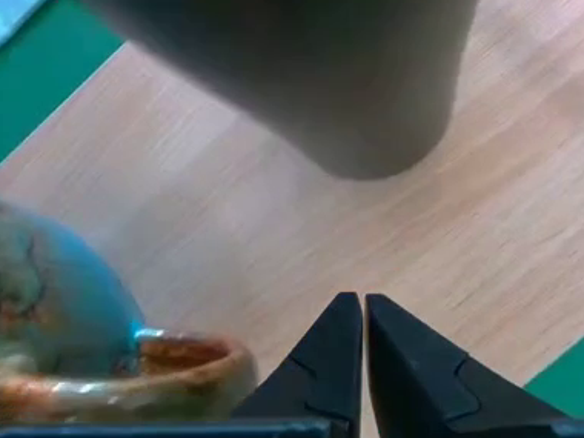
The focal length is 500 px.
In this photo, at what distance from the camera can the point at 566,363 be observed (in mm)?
273

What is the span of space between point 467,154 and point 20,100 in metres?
0.37

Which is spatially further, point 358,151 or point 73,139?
point 73,139

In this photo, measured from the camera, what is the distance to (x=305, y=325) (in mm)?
173

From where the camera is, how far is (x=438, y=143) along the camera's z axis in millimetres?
169

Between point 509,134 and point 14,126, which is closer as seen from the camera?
point 509,134

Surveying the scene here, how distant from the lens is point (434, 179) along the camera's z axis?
167 mm

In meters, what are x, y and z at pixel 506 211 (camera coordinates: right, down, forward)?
(0.070, -0.002, 0.159)

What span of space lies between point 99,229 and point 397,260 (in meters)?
0.12

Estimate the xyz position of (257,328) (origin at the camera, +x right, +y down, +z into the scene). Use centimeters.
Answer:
(-1.2, 3.8, 17.7)

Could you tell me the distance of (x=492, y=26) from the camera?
0.17 meters

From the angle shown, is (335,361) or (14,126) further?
(14,126)

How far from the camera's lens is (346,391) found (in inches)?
2.51

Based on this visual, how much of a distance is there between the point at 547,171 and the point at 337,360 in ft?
0.39

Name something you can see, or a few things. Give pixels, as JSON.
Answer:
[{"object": "tumbler", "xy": [300, 62]}, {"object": "handle", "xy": [183, 360]}]

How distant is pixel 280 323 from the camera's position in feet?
0.57

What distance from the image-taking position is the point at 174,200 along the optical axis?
195 millimetres
